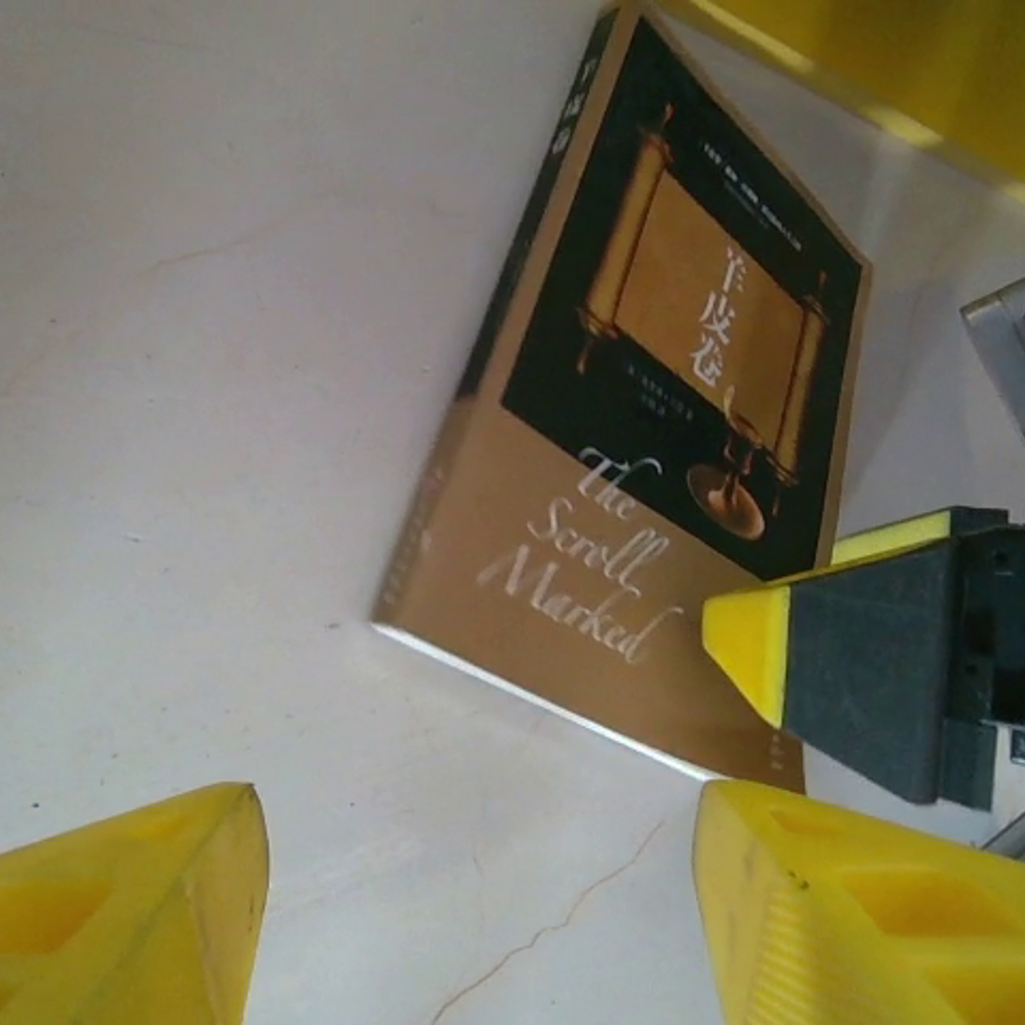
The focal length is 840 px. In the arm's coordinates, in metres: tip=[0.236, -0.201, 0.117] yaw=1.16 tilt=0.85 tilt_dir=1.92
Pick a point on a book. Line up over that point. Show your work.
Book: at (637, 449)
Spot straight below the gripper: (166, 721)
Offset right in the image ≈ 0.127 m
Offset up in the image ≈ 0.066 m
Image right, in the arm's axes = (cos(yaw), sin(yaw)) = (cos(1.16), sin(1.16)) = (0.399, 0.917)
Image up, in the arm's axes = (-sin(yaw), cos(yaw)) = (-0.917, 0.399)
Move = offset right × image right + offset up × image up = 0.127 × (0.399, 0.917) + 0.066 × (-0.917, 0.399) = (-0.010, 0.143) m
Target = tip + move = (0.236, -0.201) + (-0.010, 0.143) = (0.226, -0.058) m
Length of the move = √((-0.010)² + 0.143²) = 0.143 m
Lined up before moving (within 0.02 m)? 0.143 ≥ 0.02, so no
